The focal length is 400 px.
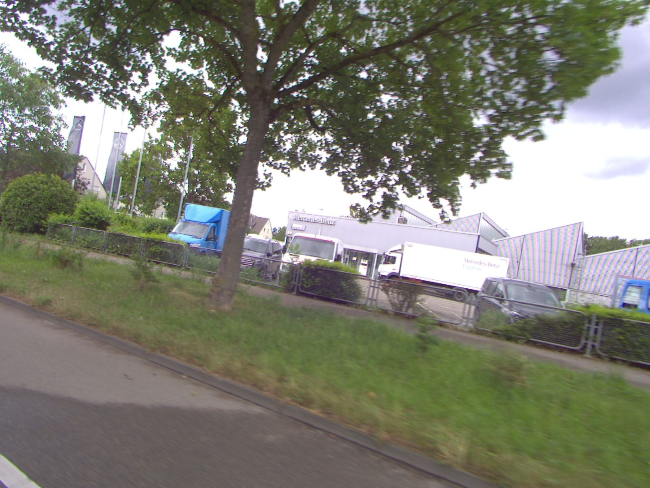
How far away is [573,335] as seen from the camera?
880 centimetres

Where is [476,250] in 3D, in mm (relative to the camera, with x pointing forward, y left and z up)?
(34303, -12761, -527)

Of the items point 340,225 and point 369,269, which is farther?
point 340,225

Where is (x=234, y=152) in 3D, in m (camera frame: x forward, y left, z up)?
(9.54, 2.17, 2.09)

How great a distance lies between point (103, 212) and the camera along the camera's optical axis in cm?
1885

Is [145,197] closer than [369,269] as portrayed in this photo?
Yes

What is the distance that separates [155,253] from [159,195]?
11759 millimetres

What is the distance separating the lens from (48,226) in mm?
19118

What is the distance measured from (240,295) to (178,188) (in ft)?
70.0

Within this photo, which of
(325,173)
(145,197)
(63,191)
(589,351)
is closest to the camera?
(589,351)

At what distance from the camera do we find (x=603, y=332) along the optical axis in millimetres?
8621

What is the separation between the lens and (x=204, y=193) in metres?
28.2

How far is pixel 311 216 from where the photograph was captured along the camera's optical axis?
143 feet

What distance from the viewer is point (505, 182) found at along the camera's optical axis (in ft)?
18.1

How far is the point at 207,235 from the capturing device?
1993 cm

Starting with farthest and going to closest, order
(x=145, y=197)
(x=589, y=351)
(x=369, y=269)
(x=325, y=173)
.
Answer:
(x=369, y=269)
(x=145, y=197)
(x=325, y=173)
(x=589, y=351)

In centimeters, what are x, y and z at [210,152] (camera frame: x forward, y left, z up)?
(1028, 296, 227)

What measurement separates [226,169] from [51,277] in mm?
4530

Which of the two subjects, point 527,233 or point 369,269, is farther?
point 527,233

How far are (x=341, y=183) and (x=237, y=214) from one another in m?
4.18

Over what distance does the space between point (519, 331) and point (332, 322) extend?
4.63 m

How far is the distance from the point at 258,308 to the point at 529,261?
3939 centimetres

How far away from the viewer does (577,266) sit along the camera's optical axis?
1527 inches
